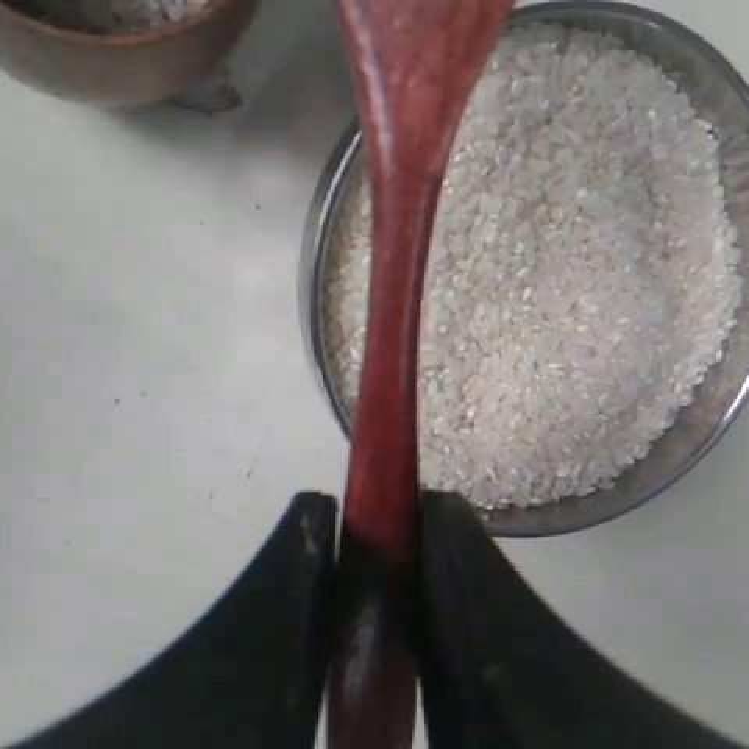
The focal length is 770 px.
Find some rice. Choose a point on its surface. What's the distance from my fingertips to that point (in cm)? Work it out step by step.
Where the fingertips would meet: pixel (381, 545), depth ≈ 12.0 cm
Rice: pixel (582, 281), depth ≈ 21.3 cm
Forward = object depth - fingertip depth = 21.3 - 12.0 = 9.3 cm
Right of the fingertips ≈ 5.5 cm
Down from the fingertips ≈ -4.8 cm
Straight-line distance = √(forward² + right² + down²) = √(9.3² + 5.5² + (-4.8)²) = 11.8 cm
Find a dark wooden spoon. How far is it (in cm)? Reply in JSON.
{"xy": [415, 50], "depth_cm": 10.2}
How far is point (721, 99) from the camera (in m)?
0.20
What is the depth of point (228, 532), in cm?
25.6
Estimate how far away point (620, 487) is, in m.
0.23
